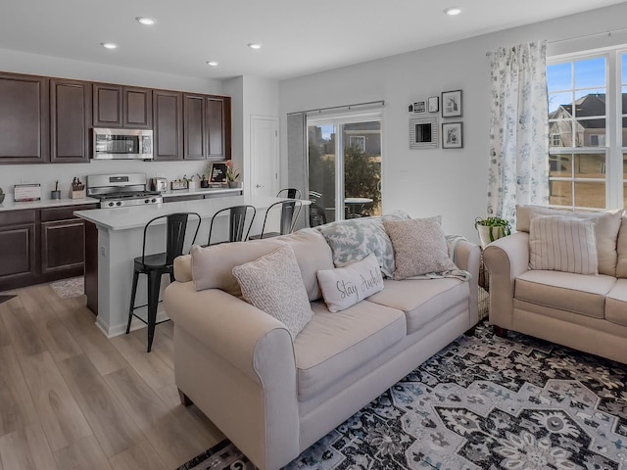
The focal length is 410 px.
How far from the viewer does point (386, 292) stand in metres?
2.72

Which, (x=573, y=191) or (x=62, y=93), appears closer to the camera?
(x=573, y=191)

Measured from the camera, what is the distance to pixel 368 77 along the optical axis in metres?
5.54

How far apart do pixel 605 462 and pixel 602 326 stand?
1.06 metres

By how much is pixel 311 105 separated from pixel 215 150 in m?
1.67

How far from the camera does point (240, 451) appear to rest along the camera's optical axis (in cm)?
196

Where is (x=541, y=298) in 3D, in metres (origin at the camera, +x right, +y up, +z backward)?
(1.62, -0.45, -2.93)

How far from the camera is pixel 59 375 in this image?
2.70 metres

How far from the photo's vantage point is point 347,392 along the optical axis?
2.04 metres

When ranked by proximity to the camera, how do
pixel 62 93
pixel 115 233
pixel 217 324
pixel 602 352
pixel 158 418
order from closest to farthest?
1. pixel 217 324
2. pixel 158 418
3. pixel 602 352
4. pixel 115 233
5. pixel 62 93

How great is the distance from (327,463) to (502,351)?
1723mm

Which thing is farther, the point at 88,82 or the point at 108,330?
the point at 88,82

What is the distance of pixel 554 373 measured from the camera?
105 inches

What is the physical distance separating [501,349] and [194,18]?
152 inches

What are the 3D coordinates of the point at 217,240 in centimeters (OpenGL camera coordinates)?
(-93, -5, -404)

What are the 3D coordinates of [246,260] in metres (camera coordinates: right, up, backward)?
(-0.37, -0.14, -2.27)

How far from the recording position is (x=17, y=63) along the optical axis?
4.93 metres

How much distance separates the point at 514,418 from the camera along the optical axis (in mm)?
2197

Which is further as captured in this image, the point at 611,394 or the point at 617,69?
the point at 617,69

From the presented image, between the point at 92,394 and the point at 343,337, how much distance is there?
62.6 inches

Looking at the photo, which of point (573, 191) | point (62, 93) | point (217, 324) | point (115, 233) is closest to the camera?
point (217, 324)

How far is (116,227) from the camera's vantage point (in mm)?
3031

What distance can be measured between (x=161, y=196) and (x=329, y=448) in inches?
180
